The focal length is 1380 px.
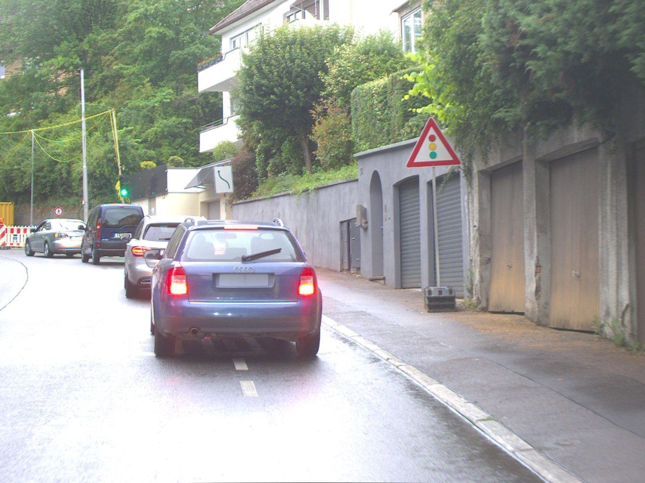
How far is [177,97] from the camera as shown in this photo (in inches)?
2692

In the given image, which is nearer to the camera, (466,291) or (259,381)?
(259,381)

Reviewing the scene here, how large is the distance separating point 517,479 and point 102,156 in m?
59.4

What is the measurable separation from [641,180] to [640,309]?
4.25ft

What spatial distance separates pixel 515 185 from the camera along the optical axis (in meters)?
19.7

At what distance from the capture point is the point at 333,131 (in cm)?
3649

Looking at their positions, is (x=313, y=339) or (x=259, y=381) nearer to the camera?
(x=259, y=381)

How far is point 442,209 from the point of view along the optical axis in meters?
20.5

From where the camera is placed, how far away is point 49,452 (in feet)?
28.9

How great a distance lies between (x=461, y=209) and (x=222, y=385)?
9.04 metres

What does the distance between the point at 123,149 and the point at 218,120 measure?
233 inches

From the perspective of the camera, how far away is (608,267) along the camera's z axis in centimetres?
1545

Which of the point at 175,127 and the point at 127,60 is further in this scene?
the point at 127,60

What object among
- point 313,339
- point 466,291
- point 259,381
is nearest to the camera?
point 259,381

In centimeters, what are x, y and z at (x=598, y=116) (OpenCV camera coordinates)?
(249, -112, 1247)

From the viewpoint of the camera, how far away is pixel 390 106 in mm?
31506

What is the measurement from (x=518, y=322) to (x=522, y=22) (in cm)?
580

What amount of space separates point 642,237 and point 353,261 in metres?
18.0

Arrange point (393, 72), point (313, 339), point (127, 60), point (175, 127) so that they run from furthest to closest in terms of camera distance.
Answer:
point (127, 60) → point (175, 127) → point (393, 72) → point (313, 339)

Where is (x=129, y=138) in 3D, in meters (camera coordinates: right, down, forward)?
(-8.27, -4.39, 58.97)

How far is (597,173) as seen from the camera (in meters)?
15.9

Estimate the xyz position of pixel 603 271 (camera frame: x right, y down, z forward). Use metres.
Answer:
(3.14, 0.34, 15.52)

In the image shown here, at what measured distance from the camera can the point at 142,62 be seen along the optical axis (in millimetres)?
71789
